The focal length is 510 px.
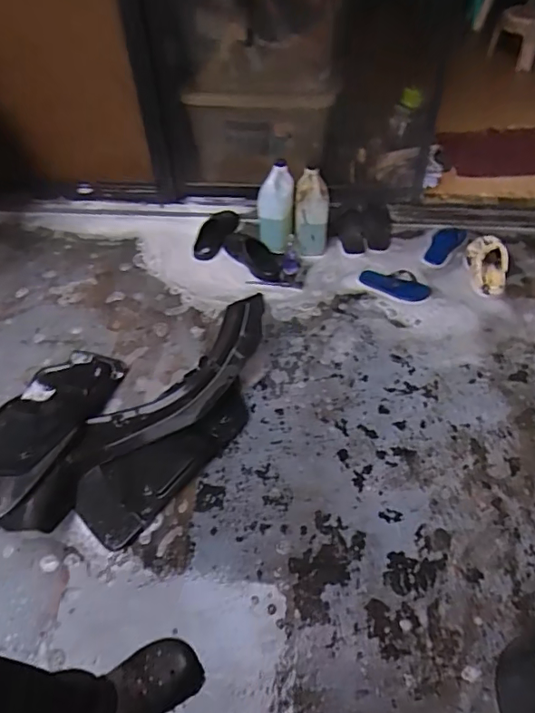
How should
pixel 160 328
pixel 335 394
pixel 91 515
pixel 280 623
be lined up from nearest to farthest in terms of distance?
pixel 280 623 → pixel 91 515 → pixel 335 394 → pixel 160 328

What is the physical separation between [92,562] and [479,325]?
1.275 metres

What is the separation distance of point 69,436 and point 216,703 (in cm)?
74.0

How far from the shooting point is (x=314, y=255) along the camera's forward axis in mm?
1851

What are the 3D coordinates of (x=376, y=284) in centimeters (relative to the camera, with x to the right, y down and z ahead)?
(37.2, -24.6, 173.7)

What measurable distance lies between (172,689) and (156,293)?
4.030 feet

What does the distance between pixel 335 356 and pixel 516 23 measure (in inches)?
75.62

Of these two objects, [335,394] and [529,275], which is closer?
[335,394]

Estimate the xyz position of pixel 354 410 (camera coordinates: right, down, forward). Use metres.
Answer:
(0.243, 0.151, 1.430)

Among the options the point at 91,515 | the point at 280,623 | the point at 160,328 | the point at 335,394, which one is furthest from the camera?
the point at 160,328

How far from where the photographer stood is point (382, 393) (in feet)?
4.798

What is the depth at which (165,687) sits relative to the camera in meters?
0.984

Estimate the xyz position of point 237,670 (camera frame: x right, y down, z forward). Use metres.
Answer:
(-0.061, 0.634, 1.029)

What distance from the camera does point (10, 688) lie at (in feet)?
2.394

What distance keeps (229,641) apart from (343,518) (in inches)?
14.72

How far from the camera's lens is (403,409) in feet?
4.679

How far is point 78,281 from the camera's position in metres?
1.898

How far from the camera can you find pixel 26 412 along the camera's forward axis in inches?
58.41

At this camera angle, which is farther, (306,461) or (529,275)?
(529,275)

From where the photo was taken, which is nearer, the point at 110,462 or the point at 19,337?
the point at 110,462

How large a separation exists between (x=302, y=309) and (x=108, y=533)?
0.914 m

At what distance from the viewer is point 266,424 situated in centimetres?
142.8

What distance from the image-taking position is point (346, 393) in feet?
4.828
